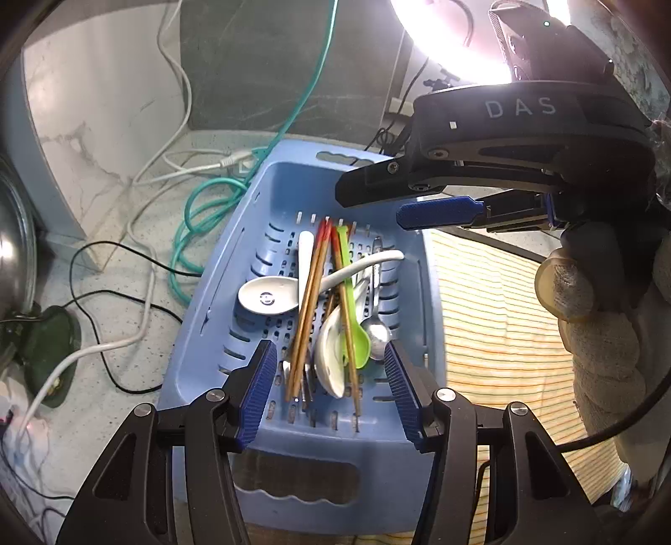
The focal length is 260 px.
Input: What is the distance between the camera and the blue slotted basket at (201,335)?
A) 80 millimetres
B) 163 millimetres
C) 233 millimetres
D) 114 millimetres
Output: B
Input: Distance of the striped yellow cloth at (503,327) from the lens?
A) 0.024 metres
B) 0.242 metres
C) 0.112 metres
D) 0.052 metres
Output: B
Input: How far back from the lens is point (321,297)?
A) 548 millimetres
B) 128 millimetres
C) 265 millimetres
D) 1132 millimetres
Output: C
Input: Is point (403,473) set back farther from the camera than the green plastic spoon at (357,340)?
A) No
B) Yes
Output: A
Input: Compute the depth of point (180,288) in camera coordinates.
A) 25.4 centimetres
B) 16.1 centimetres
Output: A
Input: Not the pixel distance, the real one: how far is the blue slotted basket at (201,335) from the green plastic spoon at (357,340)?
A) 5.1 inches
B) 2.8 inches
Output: A
